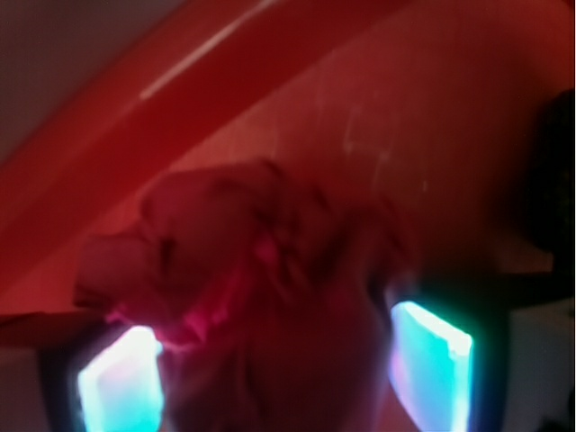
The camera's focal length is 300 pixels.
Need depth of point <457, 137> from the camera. about 67 mm
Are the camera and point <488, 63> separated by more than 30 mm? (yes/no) yes
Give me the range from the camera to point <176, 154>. about 72 mm
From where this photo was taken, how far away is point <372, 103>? about 68 mm
